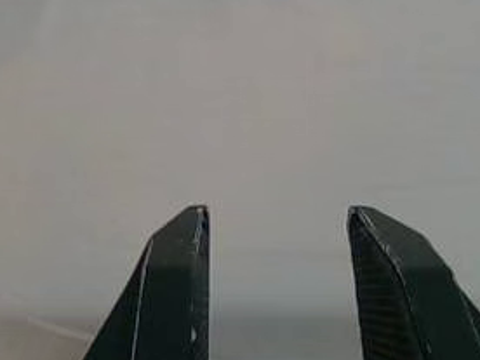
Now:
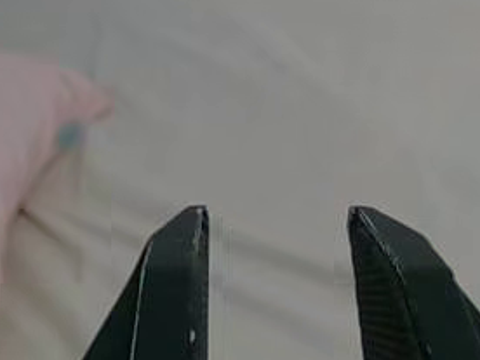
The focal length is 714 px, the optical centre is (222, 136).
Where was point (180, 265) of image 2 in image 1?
on the gripper
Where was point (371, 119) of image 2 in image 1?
out of view
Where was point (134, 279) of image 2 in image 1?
on the gripper
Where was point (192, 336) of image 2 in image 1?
on the gripper
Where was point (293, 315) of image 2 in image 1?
out of view
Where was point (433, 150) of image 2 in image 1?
out of view
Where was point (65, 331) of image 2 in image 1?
out of view
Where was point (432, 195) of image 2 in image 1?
out of view
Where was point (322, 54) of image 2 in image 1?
out of view
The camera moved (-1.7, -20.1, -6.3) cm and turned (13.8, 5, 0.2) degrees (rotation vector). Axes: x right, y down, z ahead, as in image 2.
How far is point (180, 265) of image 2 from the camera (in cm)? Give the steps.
In image 1: it moves with the camera, so can't triangulate
Depth by eye ≈ 8.7 cm
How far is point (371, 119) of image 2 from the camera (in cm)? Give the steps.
In image 1: out of view, so can't triangulate
Depth by eye ≈ 64.2 cm
